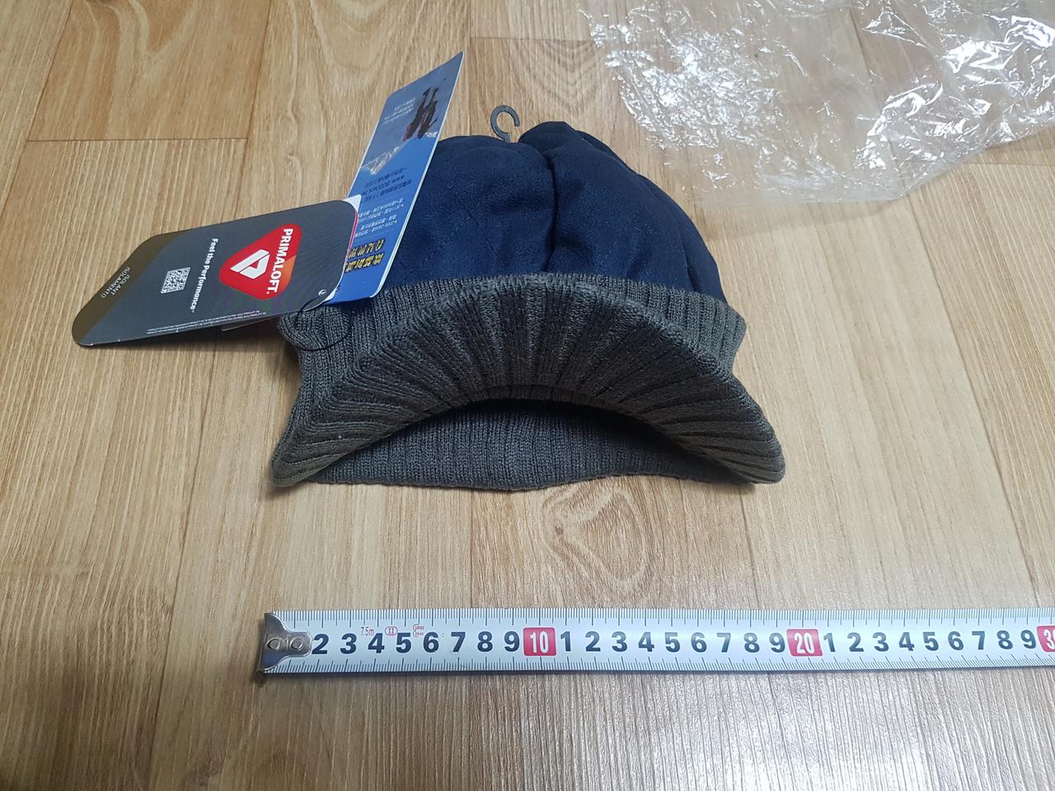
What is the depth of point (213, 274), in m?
0.33
